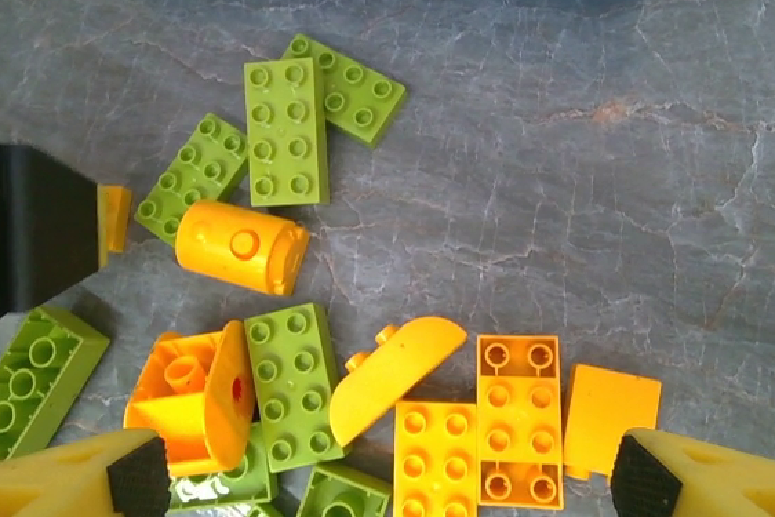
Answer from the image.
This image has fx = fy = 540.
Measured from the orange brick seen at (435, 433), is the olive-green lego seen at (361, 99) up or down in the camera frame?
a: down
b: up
b
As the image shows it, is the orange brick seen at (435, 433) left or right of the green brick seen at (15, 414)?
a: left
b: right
b
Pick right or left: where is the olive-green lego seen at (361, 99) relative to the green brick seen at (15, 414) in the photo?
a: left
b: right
b
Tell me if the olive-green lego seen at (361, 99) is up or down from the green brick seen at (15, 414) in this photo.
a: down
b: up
b
